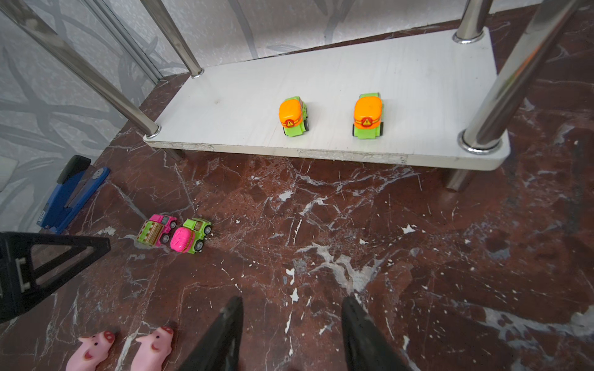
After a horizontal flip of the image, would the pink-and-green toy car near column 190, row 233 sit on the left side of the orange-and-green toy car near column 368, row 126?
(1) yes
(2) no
(2) no
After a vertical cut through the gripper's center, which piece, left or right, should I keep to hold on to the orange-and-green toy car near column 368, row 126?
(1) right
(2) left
(1) right
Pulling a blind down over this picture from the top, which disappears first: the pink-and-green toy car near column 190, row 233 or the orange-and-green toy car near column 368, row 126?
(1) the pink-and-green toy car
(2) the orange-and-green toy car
(2) the orange-and-green toy car
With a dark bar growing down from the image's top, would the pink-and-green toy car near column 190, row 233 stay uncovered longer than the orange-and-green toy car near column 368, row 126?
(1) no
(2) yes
(2) yes
